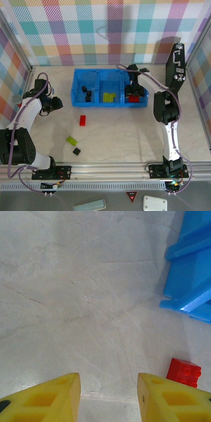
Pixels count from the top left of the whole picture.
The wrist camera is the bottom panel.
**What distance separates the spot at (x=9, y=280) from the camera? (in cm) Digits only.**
17.3

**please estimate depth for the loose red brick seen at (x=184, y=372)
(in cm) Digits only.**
20.6

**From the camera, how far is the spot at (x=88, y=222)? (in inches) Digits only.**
7.2

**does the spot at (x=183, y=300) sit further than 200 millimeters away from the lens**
nope

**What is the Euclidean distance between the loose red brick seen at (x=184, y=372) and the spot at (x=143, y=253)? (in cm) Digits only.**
15.0

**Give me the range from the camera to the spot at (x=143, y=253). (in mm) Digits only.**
201

